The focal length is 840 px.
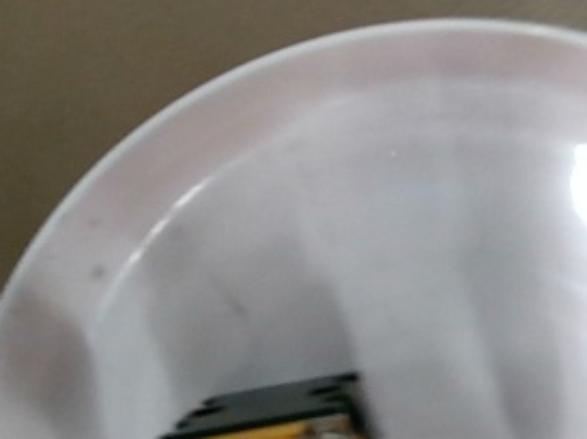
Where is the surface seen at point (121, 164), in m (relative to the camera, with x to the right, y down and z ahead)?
(-0.031, -0.010, 0.158)

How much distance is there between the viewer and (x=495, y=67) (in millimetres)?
147

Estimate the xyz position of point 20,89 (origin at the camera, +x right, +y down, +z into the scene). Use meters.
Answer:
(-0.052, -0.025, 0.173)

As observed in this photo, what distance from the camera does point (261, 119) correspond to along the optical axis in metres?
0.156

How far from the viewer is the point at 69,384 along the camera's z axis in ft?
0.552

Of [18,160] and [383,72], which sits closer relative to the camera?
[383,72]

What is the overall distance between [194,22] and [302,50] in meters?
0.028

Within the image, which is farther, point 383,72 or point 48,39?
point 48,39

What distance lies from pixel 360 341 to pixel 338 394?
1.4 cm

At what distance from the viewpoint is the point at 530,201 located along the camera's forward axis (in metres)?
0.152

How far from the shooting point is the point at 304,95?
0.506 ft

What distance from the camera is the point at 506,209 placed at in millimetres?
153

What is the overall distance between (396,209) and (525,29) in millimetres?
40

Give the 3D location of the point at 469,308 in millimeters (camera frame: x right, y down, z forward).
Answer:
(34, 17, 157)

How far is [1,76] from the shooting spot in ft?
0.570

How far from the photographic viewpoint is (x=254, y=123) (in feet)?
0.514

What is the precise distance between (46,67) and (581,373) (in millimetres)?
120

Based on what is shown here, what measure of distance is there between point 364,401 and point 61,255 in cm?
6.4

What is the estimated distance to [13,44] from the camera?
173 millimetres
